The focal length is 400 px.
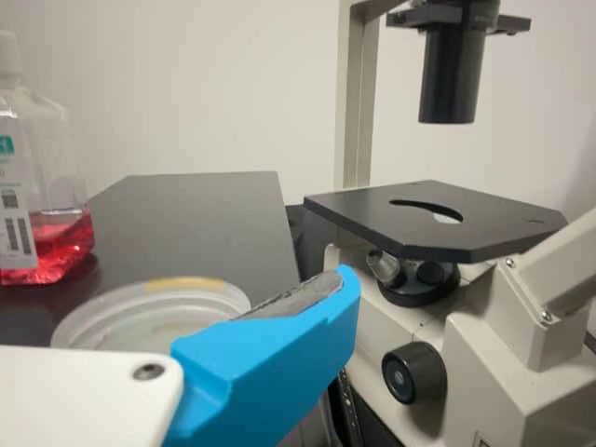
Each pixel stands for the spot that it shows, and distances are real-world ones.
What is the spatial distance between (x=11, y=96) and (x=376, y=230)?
269 mm

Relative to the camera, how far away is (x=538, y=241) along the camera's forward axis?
30.8 cm

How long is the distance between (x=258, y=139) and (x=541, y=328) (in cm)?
92.5

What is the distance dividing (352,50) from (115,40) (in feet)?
2.590

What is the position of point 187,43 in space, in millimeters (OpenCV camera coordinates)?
(-274, -443, 1011)

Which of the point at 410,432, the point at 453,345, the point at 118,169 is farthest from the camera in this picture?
the point at 118,169

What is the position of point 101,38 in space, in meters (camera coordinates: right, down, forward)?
(-0.473, -0.443, 0.988)

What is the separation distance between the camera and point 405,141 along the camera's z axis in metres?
1.054

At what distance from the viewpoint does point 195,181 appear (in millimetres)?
627

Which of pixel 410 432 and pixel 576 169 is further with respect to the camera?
pixel 576 169

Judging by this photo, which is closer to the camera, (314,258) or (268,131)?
(314,258)

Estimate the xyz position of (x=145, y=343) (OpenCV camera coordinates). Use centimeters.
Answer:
(-7.9, 6.3, 21.2)

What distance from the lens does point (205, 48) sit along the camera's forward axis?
1020 mm

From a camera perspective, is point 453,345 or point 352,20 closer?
point 453,345

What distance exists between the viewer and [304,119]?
109.9cm

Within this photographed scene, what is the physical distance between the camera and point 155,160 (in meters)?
1.098

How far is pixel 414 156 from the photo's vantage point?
3.491ft

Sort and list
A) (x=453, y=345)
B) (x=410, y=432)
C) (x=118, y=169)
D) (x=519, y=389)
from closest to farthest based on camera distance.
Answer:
(x=519, y=389) → (x=453, y=345) → (x=410, y=432) → (x=118, y=169)

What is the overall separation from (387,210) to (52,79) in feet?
3.285

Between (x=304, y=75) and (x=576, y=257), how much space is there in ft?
3.033

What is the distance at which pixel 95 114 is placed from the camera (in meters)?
1.046

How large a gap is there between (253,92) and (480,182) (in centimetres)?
60.3

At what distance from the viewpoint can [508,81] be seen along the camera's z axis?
75.3 centimetres
